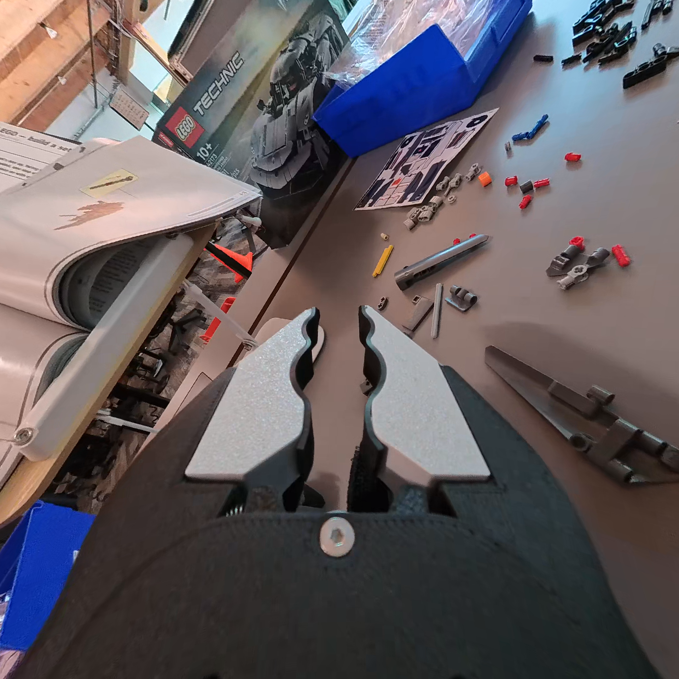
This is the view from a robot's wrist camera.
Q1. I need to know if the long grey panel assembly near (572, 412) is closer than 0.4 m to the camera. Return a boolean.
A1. true

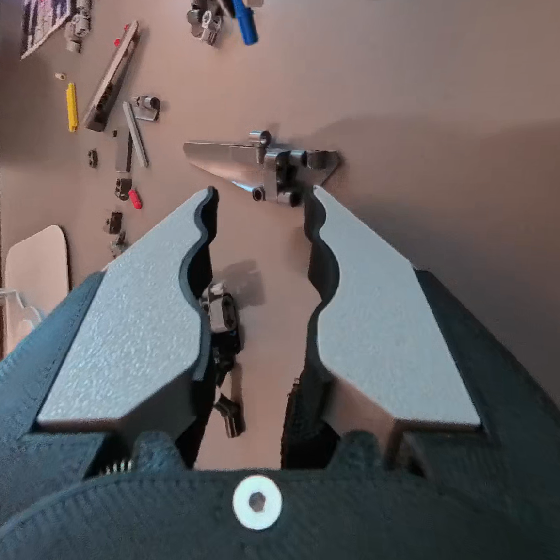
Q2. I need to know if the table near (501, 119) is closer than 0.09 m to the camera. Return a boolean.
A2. false

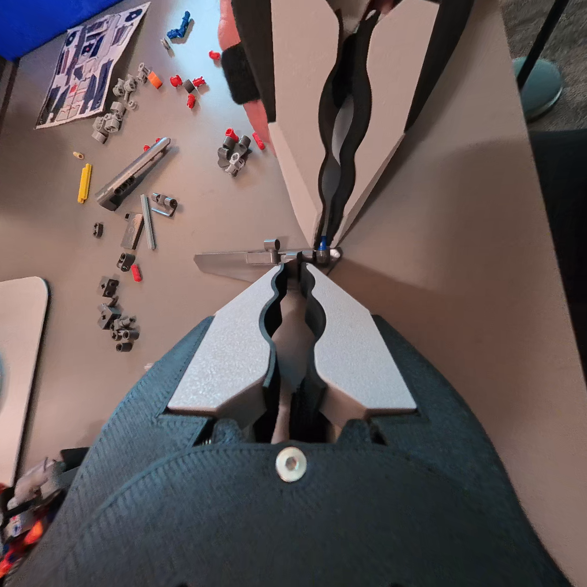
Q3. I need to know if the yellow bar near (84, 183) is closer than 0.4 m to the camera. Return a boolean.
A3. true

